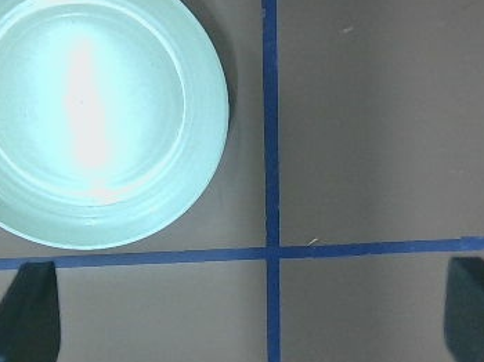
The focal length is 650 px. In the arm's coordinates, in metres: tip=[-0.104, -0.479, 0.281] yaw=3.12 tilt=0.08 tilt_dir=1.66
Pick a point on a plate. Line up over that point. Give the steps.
Plate: pixel (75, 89)
Spot straight below the gripper: (226, 54)
Error right in the picture: about -0.101 m
Error up in the picture: about -0.021 m
Picture right, in the arm's axes = (cos(yaw), sin(yaw)) = (cos(3.12), sin(3.12)) = (-1.000, 0.022)
Picture up, in the arm's axes = (-sin(yaw), cos(yaw)) = (-0.022, -1.000)
Move = error right * picture right + error up * picture up = -0.101 * (-1.000, 0.022) + (-0.021) * (-0.022, -1.000) = (0.101, 0.019) m
New position = tip + move = (-0.104, -0.479) + (0.101, 0.019) = (-0.003, -0.460) m
Distance to move = sqrt(0.101^2 + 0.019^2) = 0.103 m
Already lined up (within 0.02 m)? 0.103 >= 0.02, so no
